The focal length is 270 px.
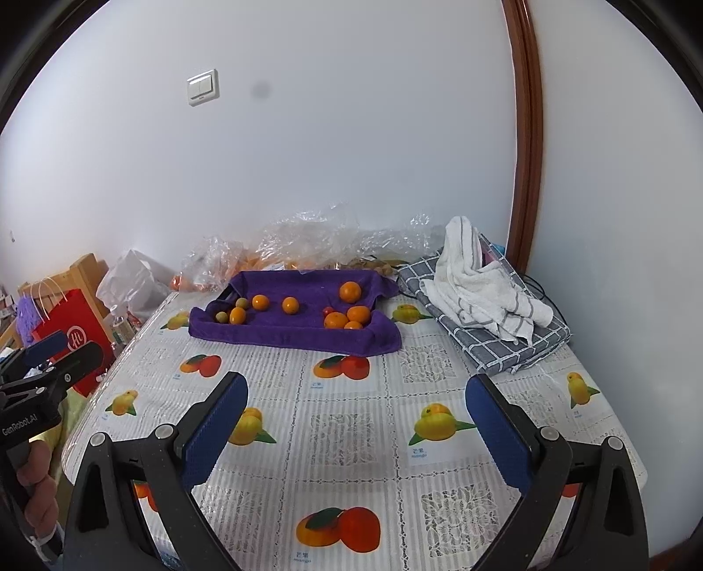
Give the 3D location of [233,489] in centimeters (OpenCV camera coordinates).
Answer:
(-13.8, 21.5, 22.7)

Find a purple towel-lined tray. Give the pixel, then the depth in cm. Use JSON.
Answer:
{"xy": [281, 336], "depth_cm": 42.8}

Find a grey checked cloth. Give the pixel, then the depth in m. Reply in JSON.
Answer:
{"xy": [483, 349], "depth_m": 0.367}

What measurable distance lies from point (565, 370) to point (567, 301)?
8.85 inches

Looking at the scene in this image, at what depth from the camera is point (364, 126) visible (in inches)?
20.80

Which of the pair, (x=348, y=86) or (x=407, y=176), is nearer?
(x=348, y=86)

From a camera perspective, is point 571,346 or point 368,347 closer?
point 368,347

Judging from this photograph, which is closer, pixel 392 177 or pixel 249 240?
pixel 392 177

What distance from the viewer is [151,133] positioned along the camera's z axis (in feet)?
1.592

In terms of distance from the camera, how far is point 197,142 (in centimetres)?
52.5

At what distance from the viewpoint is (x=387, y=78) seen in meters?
0.459

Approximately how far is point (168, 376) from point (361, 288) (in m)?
0.415

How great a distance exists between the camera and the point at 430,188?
60.8cm

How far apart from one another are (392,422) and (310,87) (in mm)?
670

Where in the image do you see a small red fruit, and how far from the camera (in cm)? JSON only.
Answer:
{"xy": [327, 311], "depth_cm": 48.5}

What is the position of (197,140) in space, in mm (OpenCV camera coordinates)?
(-411, -410, 521)

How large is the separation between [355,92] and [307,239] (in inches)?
14.71

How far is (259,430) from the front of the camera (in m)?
0.301

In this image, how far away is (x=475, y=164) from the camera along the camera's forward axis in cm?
56.6

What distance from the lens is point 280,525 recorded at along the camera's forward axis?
7.77 inches
